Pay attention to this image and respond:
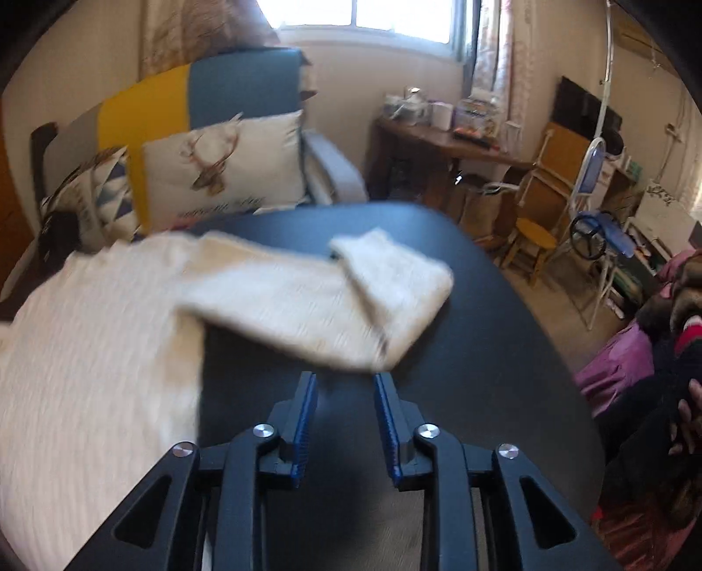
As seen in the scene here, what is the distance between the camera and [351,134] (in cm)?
104.1

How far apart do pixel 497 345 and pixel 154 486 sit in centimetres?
28.4

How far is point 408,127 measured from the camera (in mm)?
850

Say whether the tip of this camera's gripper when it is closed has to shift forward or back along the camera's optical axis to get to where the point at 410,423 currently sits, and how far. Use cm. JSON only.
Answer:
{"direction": "back", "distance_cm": 4.5}

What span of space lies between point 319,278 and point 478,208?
87.8cm

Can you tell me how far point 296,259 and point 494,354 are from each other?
0.235 m

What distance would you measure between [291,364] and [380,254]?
0.162 m

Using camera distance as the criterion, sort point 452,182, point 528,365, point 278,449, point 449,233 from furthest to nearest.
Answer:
point 452,182, point 449,233, point 528,365, point 278,449

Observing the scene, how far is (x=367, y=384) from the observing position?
0.209 meters

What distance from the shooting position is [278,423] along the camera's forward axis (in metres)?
0.086

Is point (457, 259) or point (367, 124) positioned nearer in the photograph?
point (457, 259)

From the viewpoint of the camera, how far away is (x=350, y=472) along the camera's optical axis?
16.4 centimetres

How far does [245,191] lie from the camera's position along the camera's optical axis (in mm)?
695

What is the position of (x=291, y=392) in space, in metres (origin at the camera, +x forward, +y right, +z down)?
(0.199, -0.041, 0.066)

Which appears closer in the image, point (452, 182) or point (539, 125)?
point (452, 182)

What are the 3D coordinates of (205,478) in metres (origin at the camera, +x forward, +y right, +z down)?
(0.062, -0.042, 0.052)

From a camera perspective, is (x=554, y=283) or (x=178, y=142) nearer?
(x=178, y=142)

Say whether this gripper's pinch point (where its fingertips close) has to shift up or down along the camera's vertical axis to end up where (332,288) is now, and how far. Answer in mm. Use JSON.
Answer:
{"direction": "up", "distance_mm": 55}

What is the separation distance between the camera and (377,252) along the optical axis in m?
0.308

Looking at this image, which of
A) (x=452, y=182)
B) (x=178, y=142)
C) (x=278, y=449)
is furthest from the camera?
(x=452, y=182)

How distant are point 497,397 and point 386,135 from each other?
3.913 feet

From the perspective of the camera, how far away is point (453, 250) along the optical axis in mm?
345

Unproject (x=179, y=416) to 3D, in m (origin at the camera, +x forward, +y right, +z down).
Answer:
(0.171, -0.130, 0.086)

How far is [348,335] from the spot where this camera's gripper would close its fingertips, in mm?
107

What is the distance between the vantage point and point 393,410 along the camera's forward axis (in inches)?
3.48

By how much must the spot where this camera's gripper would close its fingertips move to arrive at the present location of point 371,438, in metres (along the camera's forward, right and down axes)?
(0.051, 0.019, 0.059)
